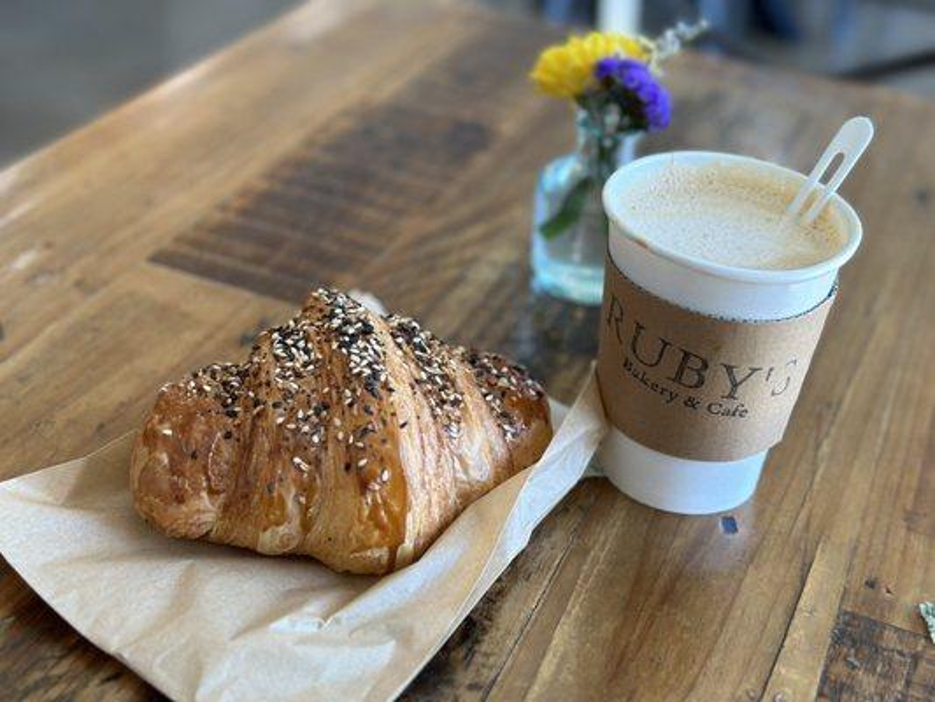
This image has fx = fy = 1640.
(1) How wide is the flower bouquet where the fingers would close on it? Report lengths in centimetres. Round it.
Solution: I'd say 6 cm.
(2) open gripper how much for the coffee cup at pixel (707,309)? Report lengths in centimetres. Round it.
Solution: Approximately 7 cm.
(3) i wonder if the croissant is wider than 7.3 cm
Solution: Yes.
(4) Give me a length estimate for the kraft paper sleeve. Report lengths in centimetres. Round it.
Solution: It comes to about 7 cm.
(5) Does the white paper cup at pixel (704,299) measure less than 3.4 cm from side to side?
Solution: No.
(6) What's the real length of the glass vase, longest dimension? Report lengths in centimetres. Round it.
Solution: I make the glass vase about 9 cm.
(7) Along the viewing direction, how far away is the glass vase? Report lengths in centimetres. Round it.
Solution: I'd estimate 75 cm.
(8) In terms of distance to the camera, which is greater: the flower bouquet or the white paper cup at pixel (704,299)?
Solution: The flower bouquet sits farther back.
